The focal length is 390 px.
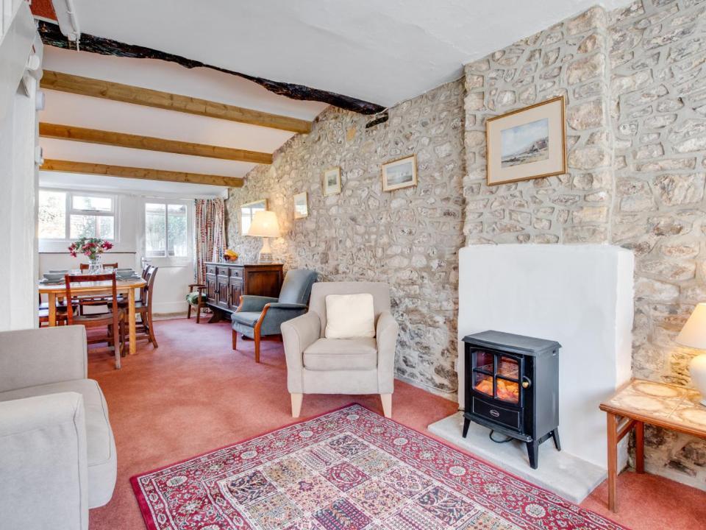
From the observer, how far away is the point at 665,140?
1.95 metres

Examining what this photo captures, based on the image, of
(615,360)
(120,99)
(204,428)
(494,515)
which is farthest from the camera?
(120,99)

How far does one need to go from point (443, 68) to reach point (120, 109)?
11.1 feet

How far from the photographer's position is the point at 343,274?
13.5ft

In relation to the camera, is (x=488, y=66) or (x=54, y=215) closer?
(x=488, y=66)

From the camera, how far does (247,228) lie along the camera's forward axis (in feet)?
20.7

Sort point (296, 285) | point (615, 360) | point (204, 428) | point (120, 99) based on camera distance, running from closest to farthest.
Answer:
point (615, 360) < point (204, 428) < point (120, 99) < point (296, 285)

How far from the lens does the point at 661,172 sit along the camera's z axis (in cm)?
197

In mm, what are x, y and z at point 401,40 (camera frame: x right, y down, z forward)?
(309, -1412, 2463)

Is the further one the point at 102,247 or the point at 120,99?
the point at 102,247

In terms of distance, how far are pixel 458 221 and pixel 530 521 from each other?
190 cm

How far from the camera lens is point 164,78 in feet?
11.5

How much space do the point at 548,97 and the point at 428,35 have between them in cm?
81

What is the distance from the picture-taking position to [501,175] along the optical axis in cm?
248

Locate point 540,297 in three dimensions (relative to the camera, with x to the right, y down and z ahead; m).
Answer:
(1.10, 0.19, 2.29)

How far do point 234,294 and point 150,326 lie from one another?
1.11 metres

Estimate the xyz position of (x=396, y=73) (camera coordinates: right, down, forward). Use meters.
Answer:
(0.32, -1.41, 2.89)

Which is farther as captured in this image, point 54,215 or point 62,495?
point 54,215

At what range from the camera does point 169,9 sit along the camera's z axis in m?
2.25

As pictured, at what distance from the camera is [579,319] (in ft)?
6.96

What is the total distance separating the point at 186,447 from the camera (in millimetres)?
2273

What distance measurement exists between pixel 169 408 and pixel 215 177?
171 inches

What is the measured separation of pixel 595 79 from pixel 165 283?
6.98 metres
